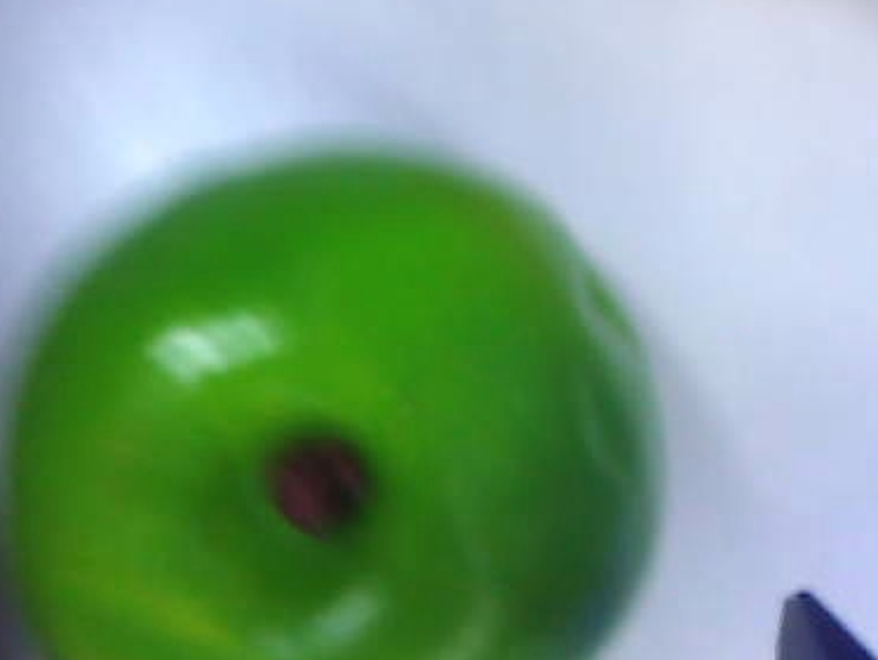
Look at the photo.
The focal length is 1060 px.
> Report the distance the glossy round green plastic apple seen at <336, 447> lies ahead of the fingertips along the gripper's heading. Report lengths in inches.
0.4
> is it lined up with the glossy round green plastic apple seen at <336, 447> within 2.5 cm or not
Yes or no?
Yes
